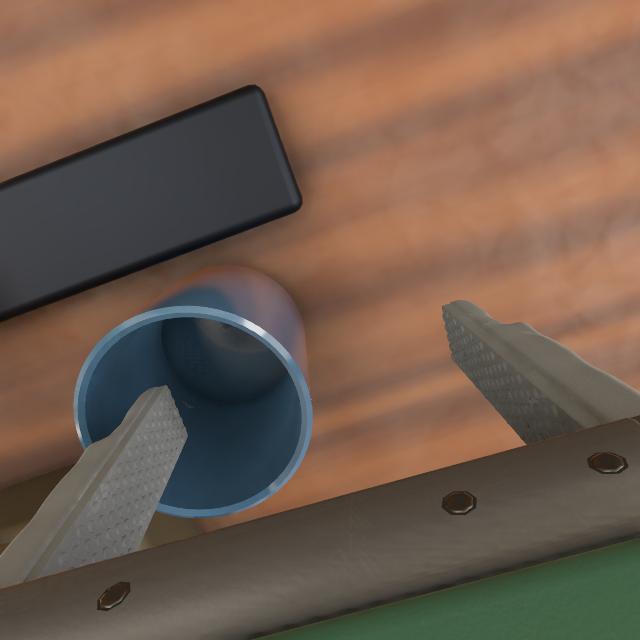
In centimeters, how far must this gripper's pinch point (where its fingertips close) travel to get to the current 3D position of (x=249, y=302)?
3.7

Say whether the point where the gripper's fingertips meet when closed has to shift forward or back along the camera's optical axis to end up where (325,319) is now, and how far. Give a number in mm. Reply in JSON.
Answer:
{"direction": "forward", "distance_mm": 76}

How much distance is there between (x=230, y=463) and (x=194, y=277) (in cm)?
8.6

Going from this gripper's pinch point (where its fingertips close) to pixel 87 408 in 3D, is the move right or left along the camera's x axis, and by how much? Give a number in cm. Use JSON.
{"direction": "left", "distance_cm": 8.1}

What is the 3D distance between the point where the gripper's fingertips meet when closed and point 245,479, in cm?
5.4

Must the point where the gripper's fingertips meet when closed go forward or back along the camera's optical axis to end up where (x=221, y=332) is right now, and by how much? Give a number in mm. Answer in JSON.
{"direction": "forward", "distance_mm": 70}

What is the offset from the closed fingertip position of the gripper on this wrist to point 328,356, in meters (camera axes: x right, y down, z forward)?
(0.008, 0.000, 0.083)

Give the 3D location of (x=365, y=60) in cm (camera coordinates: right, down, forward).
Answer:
(2.2, -12.5, 22.4)

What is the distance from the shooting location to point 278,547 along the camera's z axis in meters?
0.066

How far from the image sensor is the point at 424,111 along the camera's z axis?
0.232m

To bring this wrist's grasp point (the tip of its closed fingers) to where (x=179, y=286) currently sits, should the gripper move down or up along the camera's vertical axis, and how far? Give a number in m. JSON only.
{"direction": "up", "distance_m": 0.035}

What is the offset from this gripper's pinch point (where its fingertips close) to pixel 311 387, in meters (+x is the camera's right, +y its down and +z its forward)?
(-0.001, 0.019, 0.088)

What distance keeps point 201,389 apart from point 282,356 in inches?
4.59

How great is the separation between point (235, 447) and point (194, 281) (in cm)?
8.0

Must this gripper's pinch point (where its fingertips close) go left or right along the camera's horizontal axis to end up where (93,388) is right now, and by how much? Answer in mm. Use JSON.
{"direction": "left", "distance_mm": 80}

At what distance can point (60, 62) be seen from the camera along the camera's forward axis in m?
0.220

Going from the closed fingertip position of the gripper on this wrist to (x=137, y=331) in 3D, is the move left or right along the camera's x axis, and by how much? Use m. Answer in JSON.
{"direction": "left", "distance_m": 0.075}

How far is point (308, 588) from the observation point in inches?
2.29

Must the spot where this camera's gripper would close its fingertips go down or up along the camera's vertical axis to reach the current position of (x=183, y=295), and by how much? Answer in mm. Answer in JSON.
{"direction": "up", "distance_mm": 30}

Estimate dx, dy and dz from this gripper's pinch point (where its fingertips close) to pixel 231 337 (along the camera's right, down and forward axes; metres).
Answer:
(-0.045, -0.011, 0.071)
